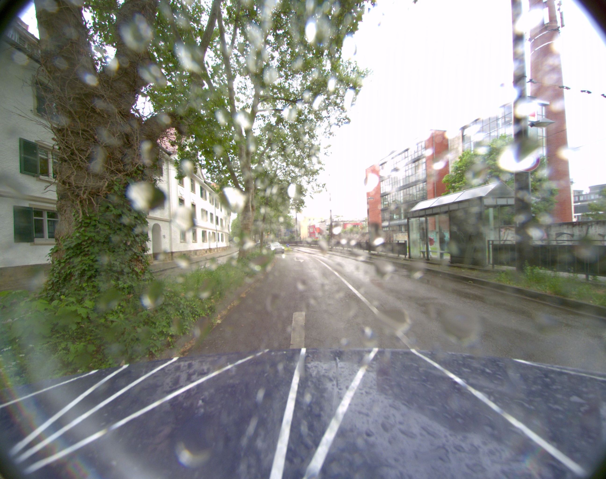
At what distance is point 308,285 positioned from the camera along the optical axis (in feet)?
25.1

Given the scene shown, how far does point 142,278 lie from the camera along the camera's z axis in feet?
11.0

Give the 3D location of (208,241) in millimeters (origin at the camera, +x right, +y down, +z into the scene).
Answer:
(-13846, -72, 30875)

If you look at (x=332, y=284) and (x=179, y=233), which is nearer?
(x=332, y=284)

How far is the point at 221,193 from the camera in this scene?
1954 cm

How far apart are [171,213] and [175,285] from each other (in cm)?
1627

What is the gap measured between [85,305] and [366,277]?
825 cm

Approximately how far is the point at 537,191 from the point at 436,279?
2443cm

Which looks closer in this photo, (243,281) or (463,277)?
(243,281)

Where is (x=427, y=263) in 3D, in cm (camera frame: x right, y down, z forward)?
(606, 103, 1041)

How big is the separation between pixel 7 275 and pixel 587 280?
62.5ft

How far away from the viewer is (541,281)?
530cm

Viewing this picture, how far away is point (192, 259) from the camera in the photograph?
22.9m

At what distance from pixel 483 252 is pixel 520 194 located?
71.3 ft

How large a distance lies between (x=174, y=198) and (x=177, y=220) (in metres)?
2.16

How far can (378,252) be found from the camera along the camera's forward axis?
15.6 metres

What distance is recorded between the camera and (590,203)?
32.3 meters

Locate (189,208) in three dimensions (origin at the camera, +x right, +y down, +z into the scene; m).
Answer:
(-12.99, -3.79, 24.10)

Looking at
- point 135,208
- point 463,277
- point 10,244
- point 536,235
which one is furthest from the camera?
point 536,235

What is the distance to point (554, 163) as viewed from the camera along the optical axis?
28324 mm

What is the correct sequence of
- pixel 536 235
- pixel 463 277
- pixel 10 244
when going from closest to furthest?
pixel 463 277 → pixel 10 244 → pixel 536 235

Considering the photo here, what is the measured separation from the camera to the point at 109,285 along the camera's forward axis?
2.97 meters

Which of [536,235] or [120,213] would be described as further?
[536,235]
